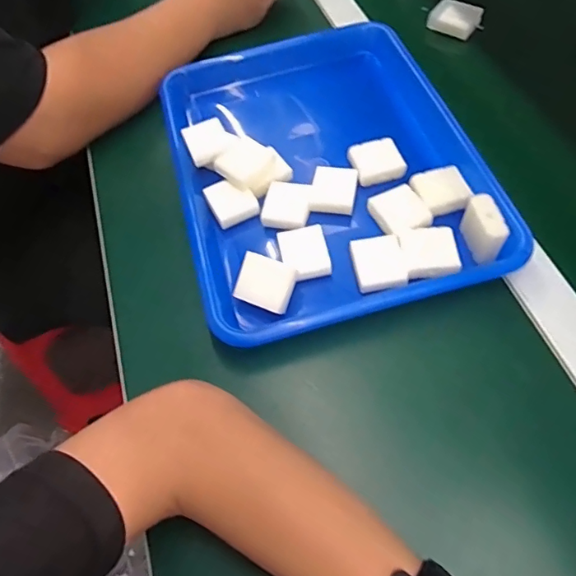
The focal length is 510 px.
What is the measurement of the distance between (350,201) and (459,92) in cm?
117.1

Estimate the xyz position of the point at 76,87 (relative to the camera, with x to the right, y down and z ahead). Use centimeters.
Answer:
(-19.3, -18.4, 46.5)

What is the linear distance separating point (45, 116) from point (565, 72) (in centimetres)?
127.9

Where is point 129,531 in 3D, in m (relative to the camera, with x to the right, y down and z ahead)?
(-0.081, 0.125, 0.261)

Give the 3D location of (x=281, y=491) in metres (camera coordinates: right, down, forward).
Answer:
(-0.003, 0.109, 0.272)

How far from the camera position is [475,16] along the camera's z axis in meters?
0.553

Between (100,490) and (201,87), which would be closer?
(100,490)

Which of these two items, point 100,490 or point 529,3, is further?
point 529,3

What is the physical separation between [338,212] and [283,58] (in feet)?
0.728

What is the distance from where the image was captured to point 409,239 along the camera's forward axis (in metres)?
0.396

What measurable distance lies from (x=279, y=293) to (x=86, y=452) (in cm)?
16.9

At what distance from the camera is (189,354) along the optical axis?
1.272 feet

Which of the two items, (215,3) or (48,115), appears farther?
(215,3)

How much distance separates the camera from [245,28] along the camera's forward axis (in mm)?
581

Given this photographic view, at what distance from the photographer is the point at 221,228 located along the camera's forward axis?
432 mm

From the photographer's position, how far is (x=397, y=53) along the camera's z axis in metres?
0.508

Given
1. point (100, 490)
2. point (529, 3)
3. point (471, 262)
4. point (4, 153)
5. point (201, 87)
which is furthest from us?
point (529, 3)

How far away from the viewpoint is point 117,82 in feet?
1.614

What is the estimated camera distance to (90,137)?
50.2cm

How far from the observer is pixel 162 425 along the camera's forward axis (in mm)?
286

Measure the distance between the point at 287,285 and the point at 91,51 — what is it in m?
0.300

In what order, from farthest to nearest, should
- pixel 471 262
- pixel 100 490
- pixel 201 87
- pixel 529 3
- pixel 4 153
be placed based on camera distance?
pixel 529 3
pixel 201 87
pixel 4 153
pixel 471 262
pixel 100 490

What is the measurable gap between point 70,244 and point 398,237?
493 millimetres
